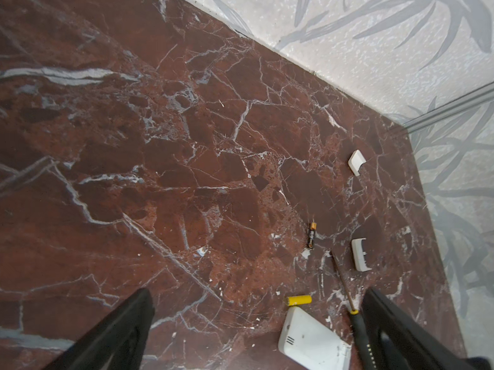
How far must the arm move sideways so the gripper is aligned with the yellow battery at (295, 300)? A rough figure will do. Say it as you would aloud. Right two inches
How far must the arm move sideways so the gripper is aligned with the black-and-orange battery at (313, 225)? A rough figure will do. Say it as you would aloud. Right four inches
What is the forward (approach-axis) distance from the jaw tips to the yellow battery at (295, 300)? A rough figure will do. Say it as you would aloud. Five inches
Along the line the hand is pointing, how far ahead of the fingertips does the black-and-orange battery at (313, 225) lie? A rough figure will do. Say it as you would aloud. Nine inches
